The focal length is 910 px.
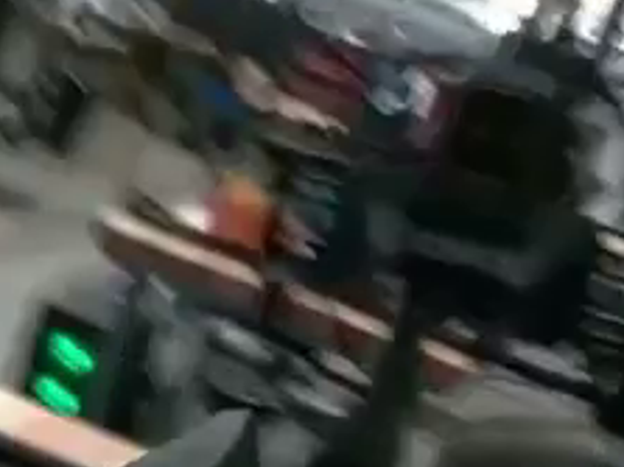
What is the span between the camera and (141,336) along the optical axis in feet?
6.945

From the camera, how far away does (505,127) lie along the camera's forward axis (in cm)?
41.5

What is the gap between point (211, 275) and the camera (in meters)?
1.784

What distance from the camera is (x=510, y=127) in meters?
0.415

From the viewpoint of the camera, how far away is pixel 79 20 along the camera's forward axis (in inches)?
225.35

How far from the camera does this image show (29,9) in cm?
571.5

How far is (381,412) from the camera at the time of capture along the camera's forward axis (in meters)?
0.696

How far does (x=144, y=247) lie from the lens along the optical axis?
1806 mm

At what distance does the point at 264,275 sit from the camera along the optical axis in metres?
1.834
